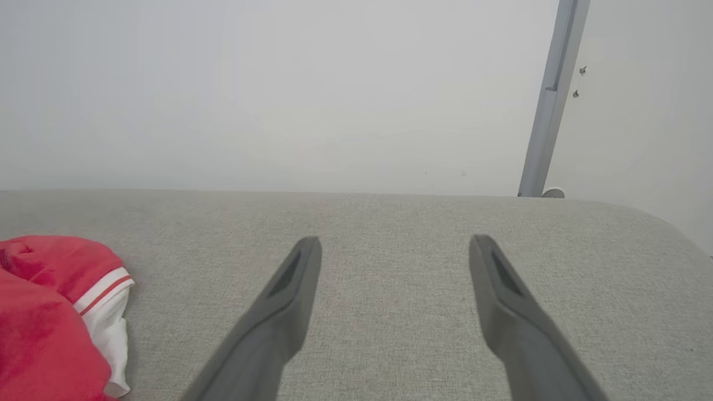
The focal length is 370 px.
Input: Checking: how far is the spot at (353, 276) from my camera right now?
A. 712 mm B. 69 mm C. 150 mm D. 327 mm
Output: D
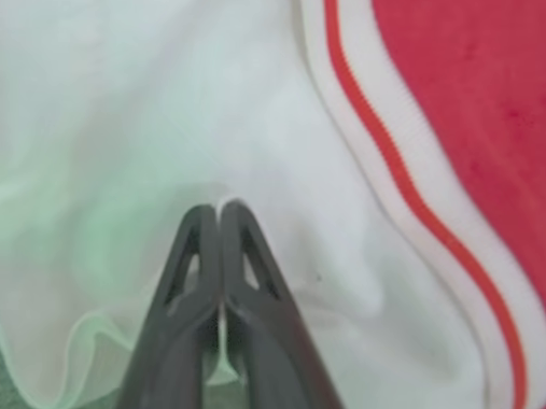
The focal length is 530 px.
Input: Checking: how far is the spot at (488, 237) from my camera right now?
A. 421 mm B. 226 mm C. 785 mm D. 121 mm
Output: D
